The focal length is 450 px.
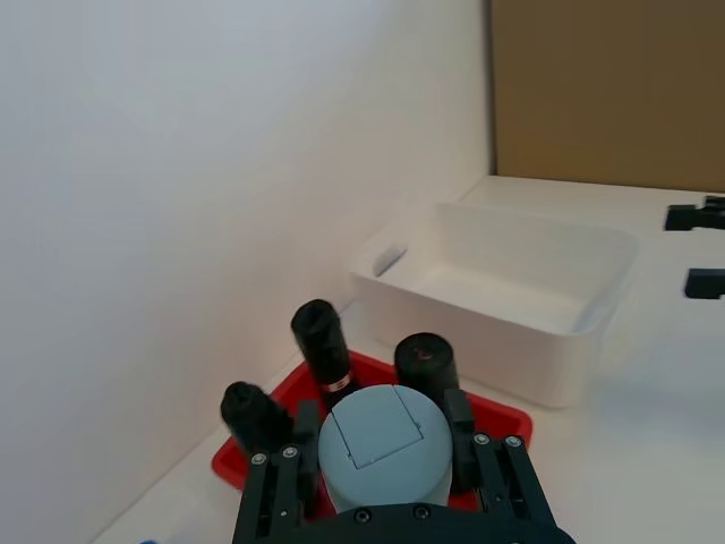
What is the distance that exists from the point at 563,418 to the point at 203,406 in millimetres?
388

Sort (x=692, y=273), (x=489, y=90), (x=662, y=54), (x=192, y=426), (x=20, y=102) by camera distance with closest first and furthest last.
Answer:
(x=692, y=273) < (x=20, y=102) < (x=192, y=426) < (x=662, y=54) < (x=489, y=90)

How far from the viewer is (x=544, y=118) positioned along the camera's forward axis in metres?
0.849

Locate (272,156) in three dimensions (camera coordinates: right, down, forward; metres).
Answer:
(-0.107, -0.126, 0.517)

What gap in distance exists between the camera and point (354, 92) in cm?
60.5

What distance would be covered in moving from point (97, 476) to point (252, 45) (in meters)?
0.457

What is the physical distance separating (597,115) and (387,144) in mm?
401

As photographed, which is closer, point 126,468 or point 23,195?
point 23,195

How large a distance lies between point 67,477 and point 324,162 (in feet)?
1.424

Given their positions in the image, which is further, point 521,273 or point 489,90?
point 489,90

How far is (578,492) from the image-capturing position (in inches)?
15.12

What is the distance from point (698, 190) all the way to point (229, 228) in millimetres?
770

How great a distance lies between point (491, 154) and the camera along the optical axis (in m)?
0.981

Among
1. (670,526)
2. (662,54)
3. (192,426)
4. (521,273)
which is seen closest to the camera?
(670,526)

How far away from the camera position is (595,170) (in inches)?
32.97

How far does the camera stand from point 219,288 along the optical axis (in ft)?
1.619

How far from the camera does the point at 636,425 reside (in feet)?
1.396

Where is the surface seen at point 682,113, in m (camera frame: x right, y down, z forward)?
(0.513, -0.245, 0.712)

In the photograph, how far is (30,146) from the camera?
33.7cm

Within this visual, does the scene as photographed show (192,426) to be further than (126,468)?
Yes

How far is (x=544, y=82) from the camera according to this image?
0.814 m

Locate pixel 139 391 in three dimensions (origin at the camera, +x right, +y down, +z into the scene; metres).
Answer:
(-0.223, 0.125, 0.440)

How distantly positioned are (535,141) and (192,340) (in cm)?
73.7
